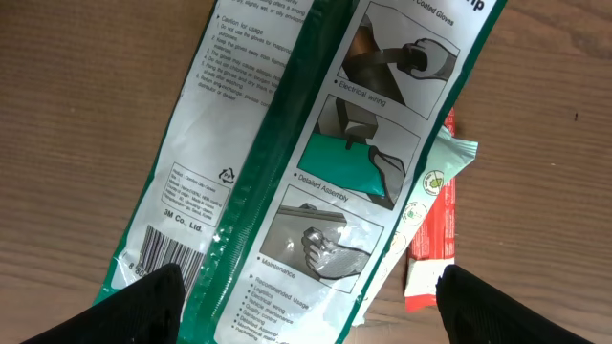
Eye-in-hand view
In a straight line, how far is the teal pack seen at 337,75 from the fingertips?
A. 9.5 cm
B. 14.1 cm
Answer: A. 9.5 cm
How far to the side of the end effector does the barcode lie?
A. right by 7.7 cm
B. left by 7.7 cm
Answer: B. left by 7.7 cm
How far ahead along the tool axis is the barcode from the TCP?
A. 5.9 cm
B. 3.8 cm
Answer: A. 5.9 cm
